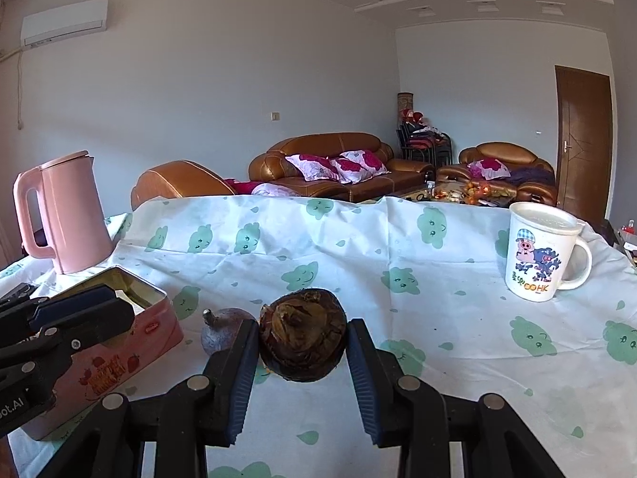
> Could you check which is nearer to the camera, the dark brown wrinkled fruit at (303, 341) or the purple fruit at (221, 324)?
dark brown wrinkled fruit
